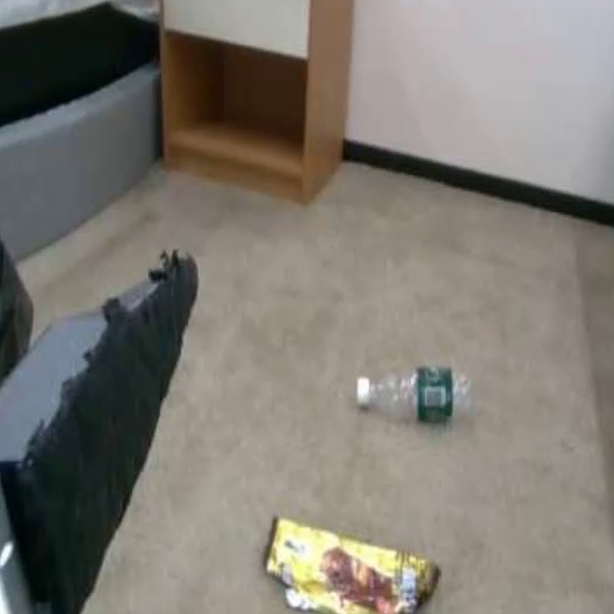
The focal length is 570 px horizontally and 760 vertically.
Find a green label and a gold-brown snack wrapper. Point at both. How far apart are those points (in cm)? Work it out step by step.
Green label: at (435, 395), depth ~ 86.6 cm
Gold-brown snack wrapper: at (351, 580), depth ~ 65.1 cm
Offset across the image ~ 17.3 cm
Depth offset = 86.6 - 65.1 = 21.5 cm
Distance = sqrt(offset across the image**2 + depth offset**2) = sqrt(17.3**2 + 21.5**2) = 27.6 cm
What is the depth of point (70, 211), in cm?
115.8
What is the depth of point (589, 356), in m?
1.097
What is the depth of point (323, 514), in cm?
73.6
